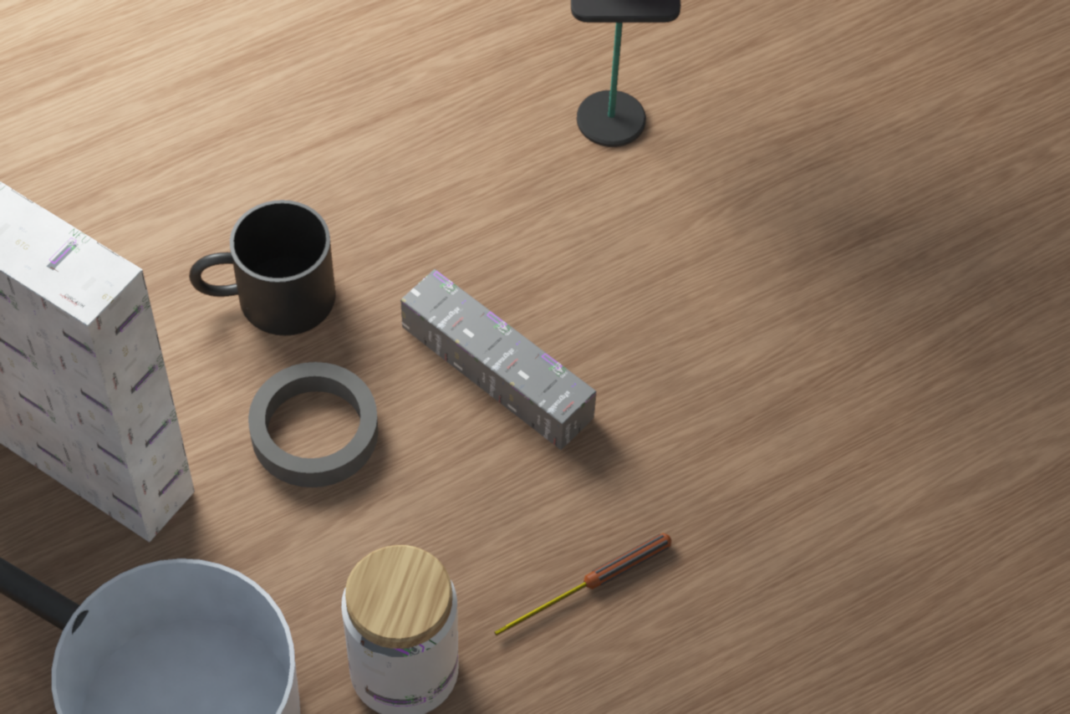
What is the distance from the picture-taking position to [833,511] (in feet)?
5.508

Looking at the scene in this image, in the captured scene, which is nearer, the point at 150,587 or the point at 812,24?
the point at 150,587

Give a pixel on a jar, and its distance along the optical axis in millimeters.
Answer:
[401,630], 1469 millimeters

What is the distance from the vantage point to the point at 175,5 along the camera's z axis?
1944mm

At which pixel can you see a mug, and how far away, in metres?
(277, 254), 1.788 metres

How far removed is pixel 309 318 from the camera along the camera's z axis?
1745 millimetres

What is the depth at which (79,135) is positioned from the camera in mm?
1862

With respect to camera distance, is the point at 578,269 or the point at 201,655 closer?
the point at 201,655

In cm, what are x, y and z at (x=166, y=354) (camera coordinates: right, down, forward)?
(-30.3, -0.2, 174.3)

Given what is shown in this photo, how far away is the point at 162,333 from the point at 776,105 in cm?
58.0

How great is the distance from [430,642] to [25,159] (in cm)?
63.8

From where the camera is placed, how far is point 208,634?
1.605 metres

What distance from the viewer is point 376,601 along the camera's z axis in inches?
58.27

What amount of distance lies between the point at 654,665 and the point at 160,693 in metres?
0.371

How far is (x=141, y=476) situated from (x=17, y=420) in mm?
122

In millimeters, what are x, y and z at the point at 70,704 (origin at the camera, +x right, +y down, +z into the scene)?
(-336, 251, 1533)

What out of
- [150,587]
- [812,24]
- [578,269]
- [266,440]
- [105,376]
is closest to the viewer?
[105,376]

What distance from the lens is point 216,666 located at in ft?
5.222

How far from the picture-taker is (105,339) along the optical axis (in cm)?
142.0
